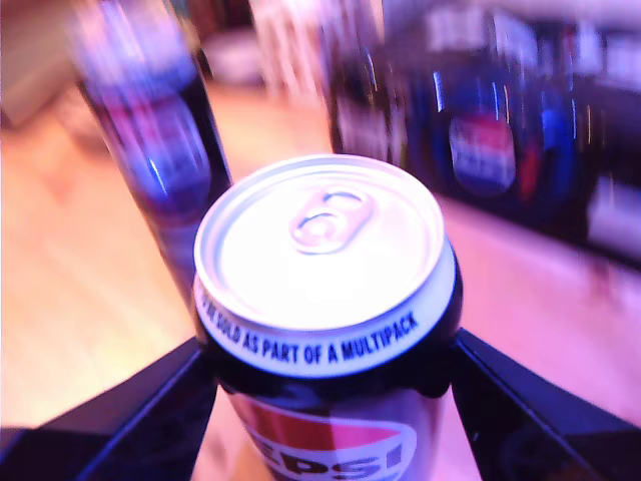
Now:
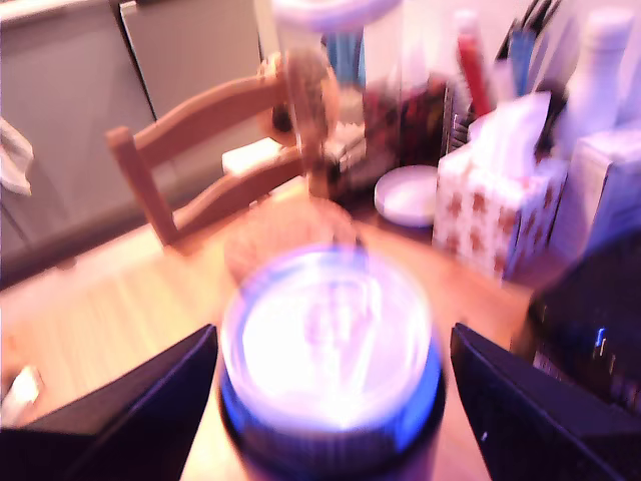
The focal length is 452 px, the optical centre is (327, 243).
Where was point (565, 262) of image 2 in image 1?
hidden
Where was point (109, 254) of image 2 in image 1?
out of view
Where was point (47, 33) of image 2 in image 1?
out of view
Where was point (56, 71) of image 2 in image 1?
out of view
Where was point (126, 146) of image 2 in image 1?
out of view
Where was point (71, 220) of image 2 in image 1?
out of view
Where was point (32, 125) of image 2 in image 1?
out of view
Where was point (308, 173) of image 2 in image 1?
hidden
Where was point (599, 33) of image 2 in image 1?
out of view
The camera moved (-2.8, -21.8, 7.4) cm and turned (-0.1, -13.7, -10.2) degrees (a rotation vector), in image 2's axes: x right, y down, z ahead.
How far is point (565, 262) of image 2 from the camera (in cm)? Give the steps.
Match in image 1: hidden, so can't triangulate
Depth ≈ 57.8 cm
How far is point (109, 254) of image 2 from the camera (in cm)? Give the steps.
Match in image 1: out of view, so can't triangulate
Depth ≈ 190.1 cm
